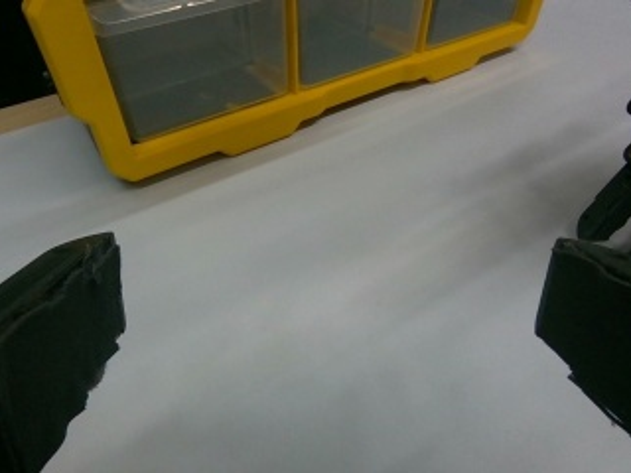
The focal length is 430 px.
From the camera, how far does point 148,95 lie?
23.9cm

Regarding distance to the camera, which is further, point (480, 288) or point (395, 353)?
point (480, 288)

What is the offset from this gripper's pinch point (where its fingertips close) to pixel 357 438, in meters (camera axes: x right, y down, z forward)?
(0.013, 0.069, 0.049)

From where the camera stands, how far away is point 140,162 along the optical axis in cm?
25.2

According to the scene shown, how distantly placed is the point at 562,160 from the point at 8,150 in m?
0.387

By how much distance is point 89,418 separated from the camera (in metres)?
0.165

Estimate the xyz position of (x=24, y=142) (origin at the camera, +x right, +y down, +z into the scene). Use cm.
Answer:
(-21.7, -7.0, 30.5)

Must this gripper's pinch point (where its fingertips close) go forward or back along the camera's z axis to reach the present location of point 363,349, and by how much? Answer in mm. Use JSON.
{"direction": "forward", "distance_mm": 75}

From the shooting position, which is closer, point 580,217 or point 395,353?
point 395,353

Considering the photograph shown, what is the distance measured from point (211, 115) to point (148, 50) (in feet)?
0.192

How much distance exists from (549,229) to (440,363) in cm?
11.3

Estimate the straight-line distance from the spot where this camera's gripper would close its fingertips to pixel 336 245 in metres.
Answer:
0.121

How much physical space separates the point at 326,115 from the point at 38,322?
0.960ft

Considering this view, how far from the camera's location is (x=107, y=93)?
21.8cm

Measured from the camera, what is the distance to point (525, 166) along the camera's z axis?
28.7 cm

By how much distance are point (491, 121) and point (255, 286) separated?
8.89 inches

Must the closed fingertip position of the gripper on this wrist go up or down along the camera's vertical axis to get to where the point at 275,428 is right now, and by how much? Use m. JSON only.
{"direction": "down", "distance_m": 0.067}

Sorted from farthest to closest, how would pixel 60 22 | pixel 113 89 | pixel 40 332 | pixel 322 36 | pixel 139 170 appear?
pixel 322 36, pixel 139 170, pixel 113 89, pixel 60 22, pixel 40 332

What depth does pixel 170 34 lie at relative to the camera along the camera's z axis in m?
0.225

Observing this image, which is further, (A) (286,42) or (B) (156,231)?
(A) (286,42)

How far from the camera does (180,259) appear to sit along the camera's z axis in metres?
0.226

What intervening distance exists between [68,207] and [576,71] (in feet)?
1.382

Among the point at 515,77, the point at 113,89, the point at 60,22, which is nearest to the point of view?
the point at 60,22

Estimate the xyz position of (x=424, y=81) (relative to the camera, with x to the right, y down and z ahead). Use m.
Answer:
(0.093, -0.132, 0.370)

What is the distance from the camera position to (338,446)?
16.0 centimetres

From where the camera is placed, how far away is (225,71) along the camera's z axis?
0.261m

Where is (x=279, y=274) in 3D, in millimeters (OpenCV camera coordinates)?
(-19, 20, 219)
